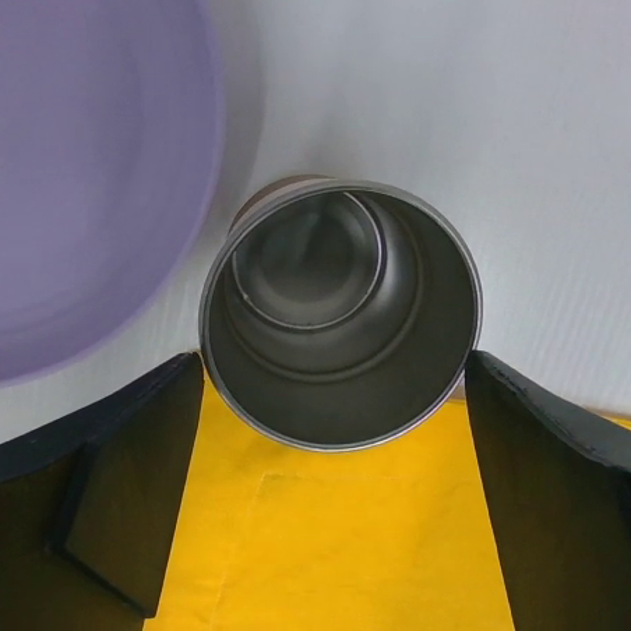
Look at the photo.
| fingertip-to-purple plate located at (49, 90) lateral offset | Left 10 centimeters. |
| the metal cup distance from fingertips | 5 centimeters. |
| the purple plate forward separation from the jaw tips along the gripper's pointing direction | 9 centimeters. |
